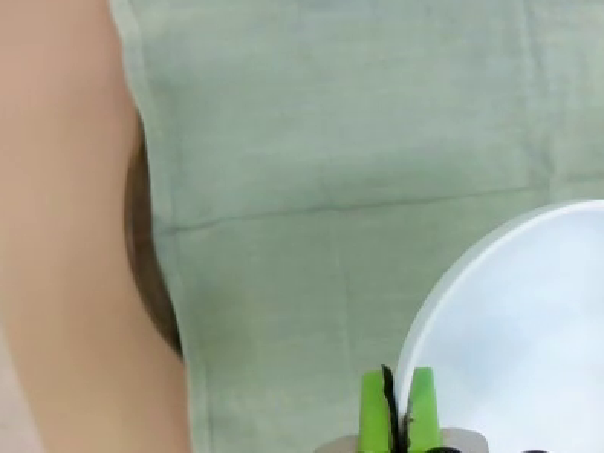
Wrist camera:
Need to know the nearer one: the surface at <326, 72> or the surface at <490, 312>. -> The surface at <490, 312> is nearer the lens.
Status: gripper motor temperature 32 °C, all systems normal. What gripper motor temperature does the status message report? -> The status message reports a gripper motor temperature of 32 °C.
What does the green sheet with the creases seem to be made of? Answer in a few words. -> Woven fabric
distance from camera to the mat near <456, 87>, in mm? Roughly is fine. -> 260 millimeters.
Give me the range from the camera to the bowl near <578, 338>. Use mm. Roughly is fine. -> Maybe 152 millimeters.
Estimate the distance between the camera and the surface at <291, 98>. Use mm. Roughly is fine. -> Somewhere near 257 millimeters.
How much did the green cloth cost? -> I can't tell the cloth's price from the photo.
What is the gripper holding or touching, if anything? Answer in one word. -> Bowl
